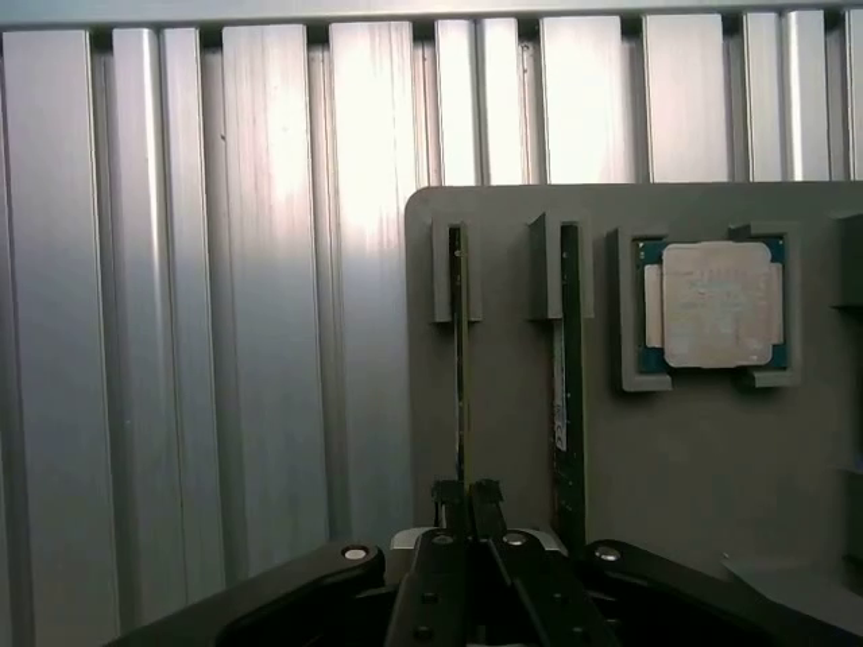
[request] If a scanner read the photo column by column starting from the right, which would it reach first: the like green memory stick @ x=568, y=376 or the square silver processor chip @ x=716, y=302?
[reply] the square silver processor chip
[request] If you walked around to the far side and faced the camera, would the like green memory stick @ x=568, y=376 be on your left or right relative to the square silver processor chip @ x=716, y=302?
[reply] right
